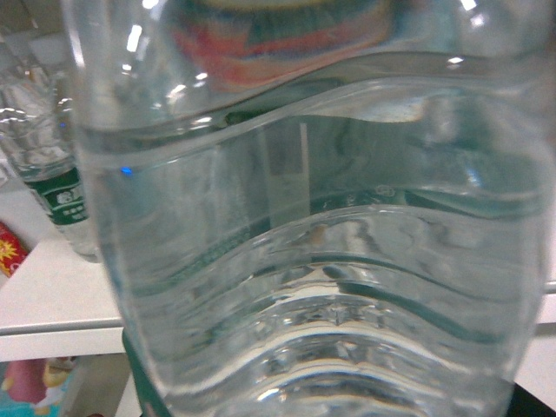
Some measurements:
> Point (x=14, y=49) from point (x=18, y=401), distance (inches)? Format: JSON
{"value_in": 19.0}
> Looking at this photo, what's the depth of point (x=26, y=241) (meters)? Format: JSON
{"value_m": 0.716}
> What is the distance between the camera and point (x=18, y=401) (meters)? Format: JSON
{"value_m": 0.494}
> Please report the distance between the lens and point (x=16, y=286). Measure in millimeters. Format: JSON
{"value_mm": 386}
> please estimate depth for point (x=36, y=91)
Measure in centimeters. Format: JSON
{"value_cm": 29.1}
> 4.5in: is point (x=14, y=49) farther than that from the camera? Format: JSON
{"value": true}
